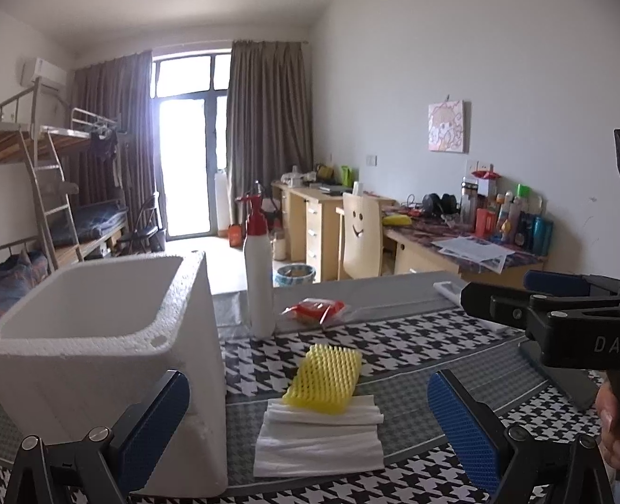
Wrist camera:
the red snack packet near (315, 311) rearward offset from the open white styrofoam box near (104, 351): 32.2 cm.
far object the tall white pump bottle near (259, 280) vs point (83, 238): Point (83, 238).
farther item, point (401, 426) vs point (451, 104): Point (451, 104).
point (258, 47) depth (from camera): 314.9 cm.
point (400, 284) depth: 58.8 cm.
estimated depth of point (260, 55): 318.9 cm.
point (524, 454) z distance from camera: 4.6 cm.
